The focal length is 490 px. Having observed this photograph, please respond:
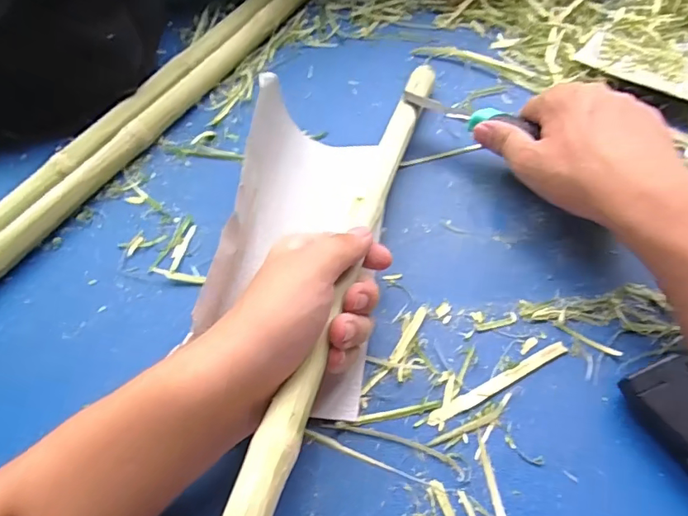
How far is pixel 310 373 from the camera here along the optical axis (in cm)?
24.5

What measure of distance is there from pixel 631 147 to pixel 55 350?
382mm

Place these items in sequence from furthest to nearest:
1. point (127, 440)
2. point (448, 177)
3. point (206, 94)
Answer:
point (206, 94) → point (448, 177) → point (127, 440)

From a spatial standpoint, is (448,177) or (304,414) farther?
(448,177)

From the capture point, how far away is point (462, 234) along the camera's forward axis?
0.37 meters

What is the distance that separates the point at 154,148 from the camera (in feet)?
1.36

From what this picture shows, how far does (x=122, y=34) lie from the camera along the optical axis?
41.8 centimetres

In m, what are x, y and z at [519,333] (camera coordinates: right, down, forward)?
(0.115, 0.050, 0.317)

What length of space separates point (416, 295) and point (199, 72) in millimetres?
285

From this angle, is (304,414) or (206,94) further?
(206,94)

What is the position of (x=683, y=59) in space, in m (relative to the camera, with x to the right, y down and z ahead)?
(0.319, -0.185, 0.474)

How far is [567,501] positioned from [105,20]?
0.47m

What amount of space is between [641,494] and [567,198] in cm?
17.9

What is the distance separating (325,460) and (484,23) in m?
0.45

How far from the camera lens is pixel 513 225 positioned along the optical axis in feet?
1.21

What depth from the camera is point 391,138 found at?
1.238 feet

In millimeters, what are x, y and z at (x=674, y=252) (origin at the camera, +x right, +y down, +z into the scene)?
(184, -3, 272)

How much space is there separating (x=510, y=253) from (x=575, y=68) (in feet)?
0.71

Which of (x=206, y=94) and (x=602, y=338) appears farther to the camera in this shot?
(x=206, y=94)

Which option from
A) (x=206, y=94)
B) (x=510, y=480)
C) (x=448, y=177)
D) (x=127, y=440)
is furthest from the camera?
(x=206, y=94)

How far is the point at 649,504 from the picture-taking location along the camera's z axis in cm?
25.4

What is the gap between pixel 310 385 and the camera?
243mm

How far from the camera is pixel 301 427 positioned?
0.758 feet
